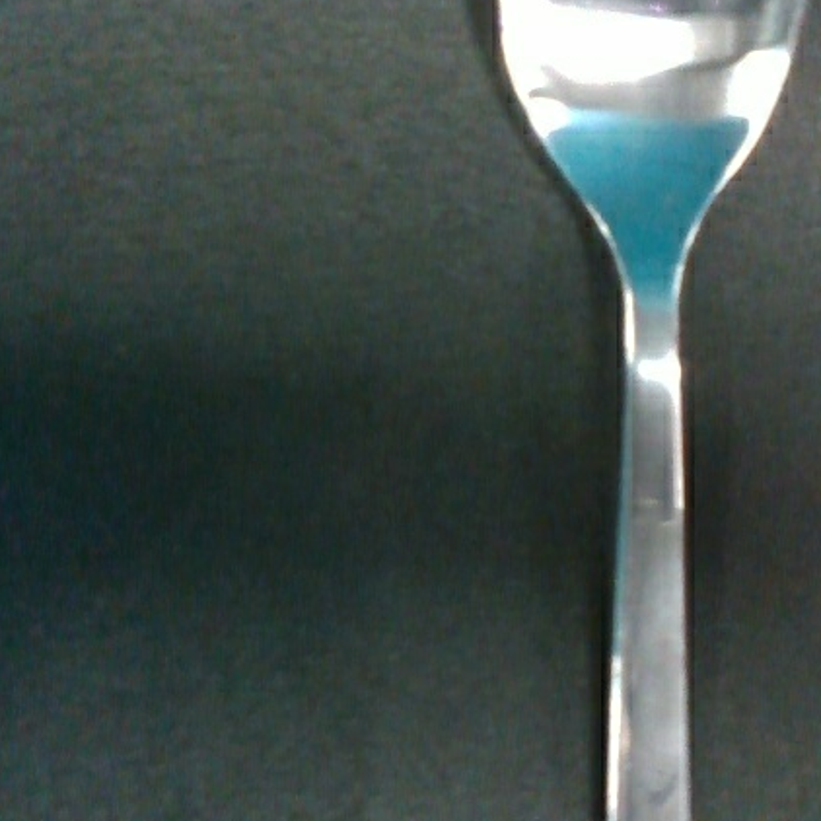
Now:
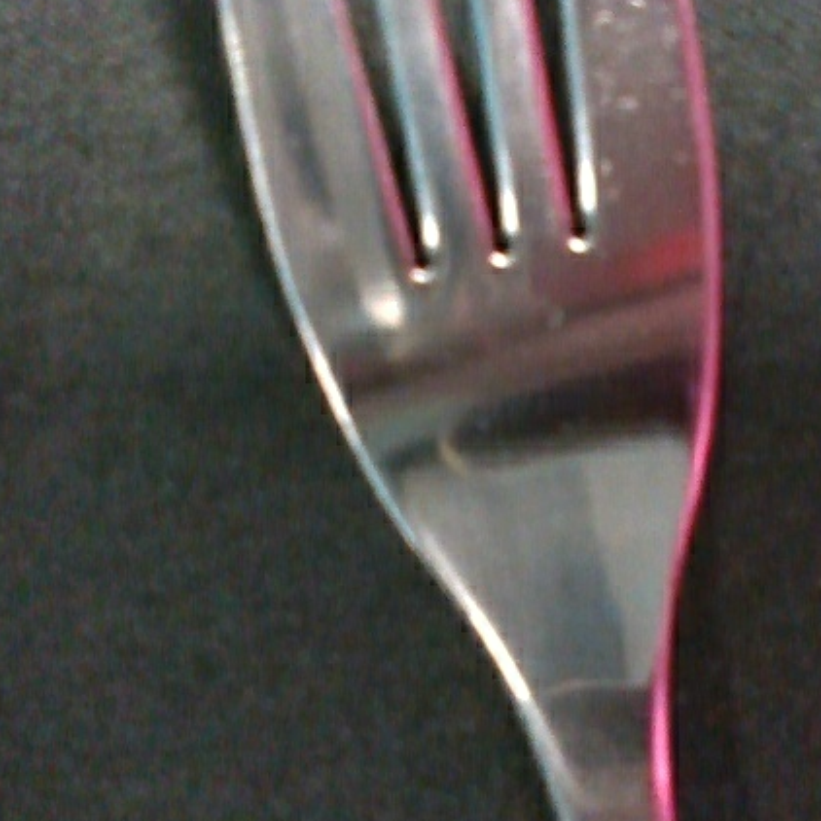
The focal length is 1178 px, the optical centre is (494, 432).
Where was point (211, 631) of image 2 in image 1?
out of view
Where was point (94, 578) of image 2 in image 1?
[812, 228]
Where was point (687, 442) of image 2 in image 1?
out of view
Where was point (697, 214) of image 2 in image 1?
out of view
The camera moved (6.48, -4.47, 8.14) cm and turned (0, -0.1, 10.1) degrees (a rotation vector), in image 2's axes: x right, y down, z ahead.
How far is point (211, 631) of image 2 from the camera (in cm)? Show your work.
Match in image 1: out of view, so can't triangulate
Depth ≈ 8.0 cm
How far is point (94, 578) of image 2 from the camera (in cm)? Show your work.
Match in image 1: (812, 228)
Lens distortion: small
Without the rotation = (812, 228) rotated by (0, 0.1, -10.1) degrees = (773, 175)
Disparity in x = 773 − 94 = 679 px
Pixels from centre = 773 − 494 = 279 px
Depth = (focal length × move right − pixels from centre × move ahead) / disparity = (1178 × 6.48 − 279 × 8.14) / 679 = (7633.44 − 2271.06) / 679 = 5362.38 / 679 = 7.9 cm
